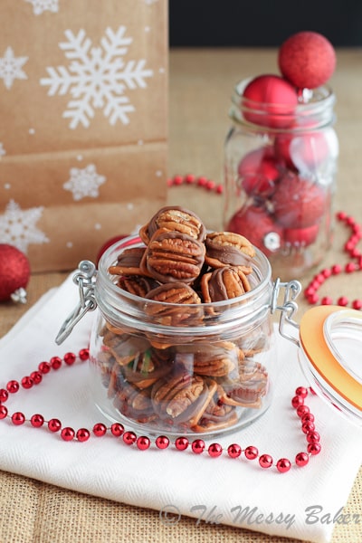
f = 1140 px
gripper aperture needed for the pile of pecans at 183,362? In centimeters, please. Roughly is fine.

9

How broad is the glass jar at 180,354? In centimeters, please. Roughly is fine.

11

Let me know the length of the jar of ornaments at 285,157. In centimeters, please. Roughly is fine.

16

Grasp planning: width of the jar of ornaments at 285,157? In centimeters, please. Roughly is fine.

8

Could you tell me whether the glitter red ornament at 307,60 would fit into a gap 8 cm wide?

yep

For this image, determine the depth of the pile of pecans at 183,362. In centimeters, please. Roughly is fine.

58

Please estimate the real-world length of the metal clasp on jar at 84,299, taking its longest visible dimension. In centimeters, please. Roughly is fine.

5

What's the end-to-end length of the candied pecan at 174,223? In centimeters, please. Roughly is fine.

3

